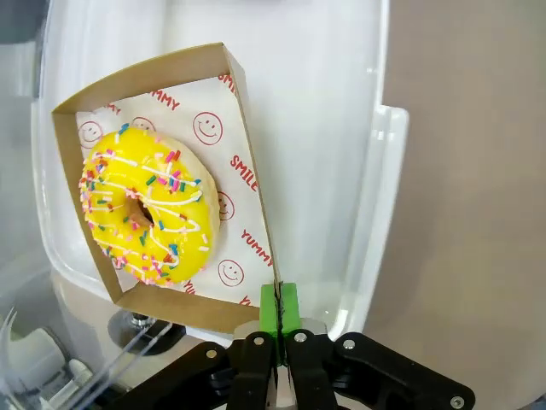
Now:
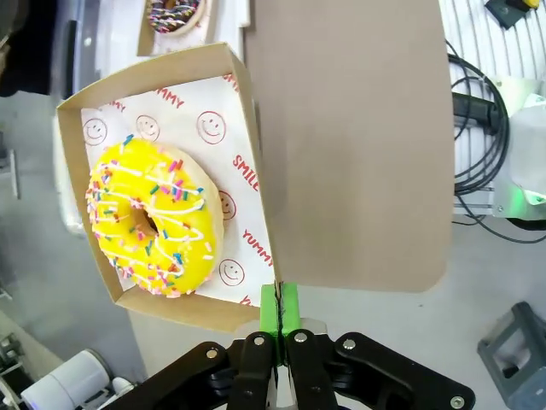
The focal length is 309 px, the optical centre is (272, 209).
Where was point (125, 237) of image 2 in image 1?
moved
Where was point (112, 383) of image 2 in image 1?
[68, 364]
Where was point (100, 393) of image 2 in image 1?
[57, 374]
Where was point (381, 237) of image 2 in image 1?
[511, 359]
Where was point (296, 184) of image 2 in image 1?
[429, 288]
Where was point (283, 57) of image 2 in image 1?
[460, 37]
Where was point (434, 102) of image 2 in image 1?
out of view
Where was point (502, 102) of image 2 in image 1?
out of view
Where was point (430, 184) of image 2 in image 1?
out of view
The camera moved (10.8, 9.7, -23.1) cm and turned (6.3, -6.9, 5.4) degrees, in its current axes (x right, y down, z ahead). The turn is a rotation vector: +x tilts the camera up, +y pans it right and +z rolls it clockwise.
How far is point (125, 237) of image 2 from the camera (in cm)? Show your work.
Match in image 1: it moved, so can't triangulate
Estimated depth ≈ 17.3 cm
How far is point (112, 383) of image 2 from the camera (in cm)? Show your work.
Match in image 1: (68, 364)
Lens distortion: too large to triangulate
Estimated depth ≈ 231.1 cm
